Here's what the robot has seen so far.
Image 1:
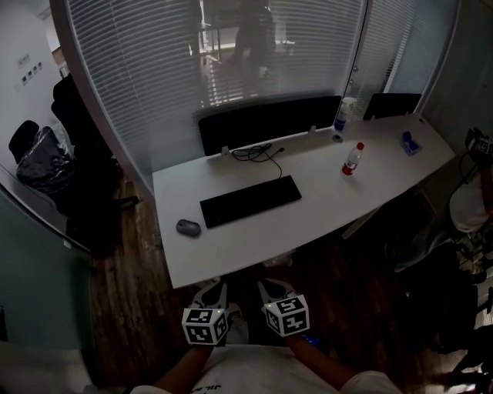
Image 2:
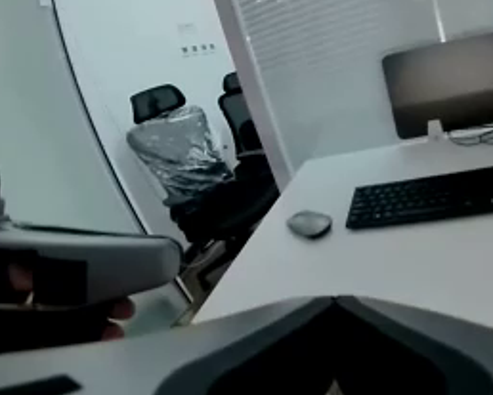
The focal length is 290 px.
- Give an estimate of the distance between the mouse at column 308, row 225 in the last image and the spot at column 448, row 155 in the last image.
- 0.376m.
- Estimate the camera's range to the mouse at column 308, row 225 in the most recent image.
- 0.524m.
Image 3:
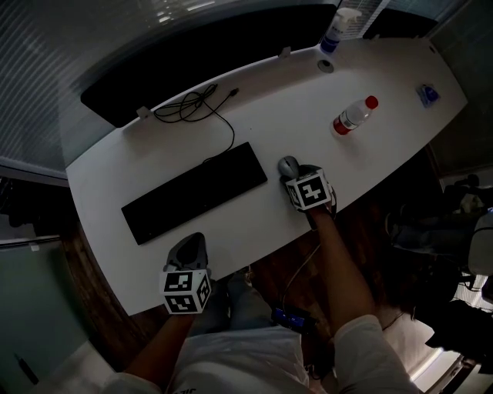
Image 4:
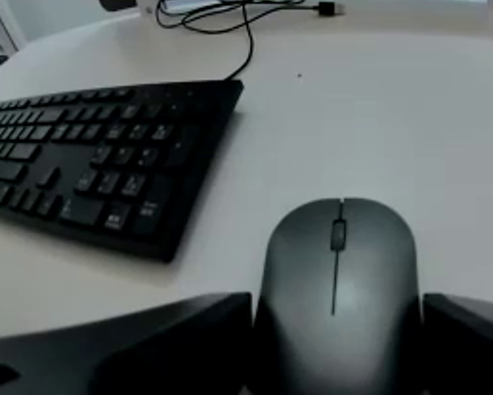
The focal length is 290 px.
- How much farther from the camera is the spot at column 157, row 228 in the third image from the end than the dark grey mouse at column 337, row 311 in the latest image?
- 1.901m.
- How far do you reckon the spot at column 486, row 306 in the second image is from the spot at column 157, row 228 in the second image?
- 1.946m.
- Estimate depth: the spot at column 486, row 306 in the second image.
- 0.242m.
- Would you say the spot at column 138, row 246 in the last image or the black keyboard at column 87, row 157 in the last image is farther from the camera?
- The black keyboard at column 87, row 157 in the last image.
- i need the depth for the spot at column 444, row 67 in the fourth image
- 0.182m.
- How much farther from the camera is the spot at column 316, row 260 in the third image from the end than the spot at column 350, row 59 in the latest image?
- 0.236m.
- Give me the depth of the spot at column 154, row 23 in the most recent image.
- 0.388m.
